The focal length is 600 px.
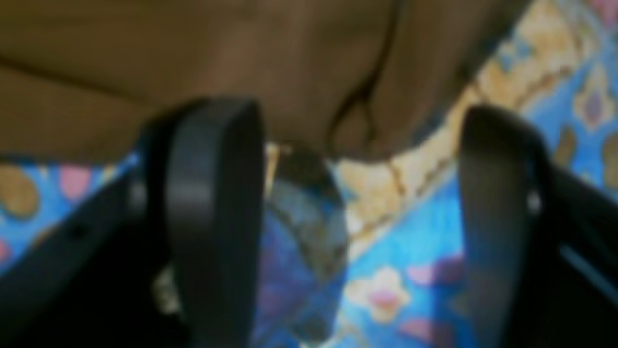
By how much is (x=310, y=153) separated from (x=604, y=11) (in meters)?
0.080

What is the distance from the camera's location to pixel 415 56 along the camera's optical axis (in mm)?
124

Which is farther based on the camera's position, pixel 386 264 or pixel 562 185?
pixel 386 264

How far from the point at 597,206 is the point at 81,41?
0.334 feet

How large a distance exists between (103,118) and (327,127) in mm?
47

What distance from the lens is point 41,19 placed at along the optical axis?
0.411 ft

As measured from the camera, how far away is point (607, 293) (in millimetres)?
70

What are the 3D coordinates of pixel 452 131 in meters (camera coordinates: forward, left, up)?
(0.143, -0.035, 0.010)

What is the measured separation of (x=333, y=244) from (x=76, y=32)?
0.235 ft

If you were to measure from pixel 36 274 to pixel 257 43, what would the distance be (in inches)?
2.69

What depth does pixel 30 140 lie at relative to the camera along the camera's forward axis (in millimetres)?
130

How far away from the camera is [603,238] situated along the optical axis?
7.4 cm

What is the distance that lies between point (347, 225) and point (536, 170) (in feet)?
0.217

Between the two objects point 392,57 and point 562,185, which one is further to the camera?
point 392,57

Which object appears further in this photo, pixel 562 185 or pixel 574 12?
pixel 574 12

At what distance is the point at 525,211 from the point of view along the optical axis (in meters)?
0.081

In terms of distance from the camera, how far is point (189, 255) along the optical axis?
0.271ft

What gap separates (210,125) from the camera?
0.085 meters

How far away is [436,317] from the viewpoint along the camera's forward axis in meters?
0.140

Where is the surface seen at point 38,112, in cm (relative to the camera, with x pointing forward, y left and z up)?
(12.9, 5.6, 1.3)

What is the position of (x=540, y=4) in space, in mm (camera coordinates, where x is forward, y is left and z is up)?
(144, -57, 41)
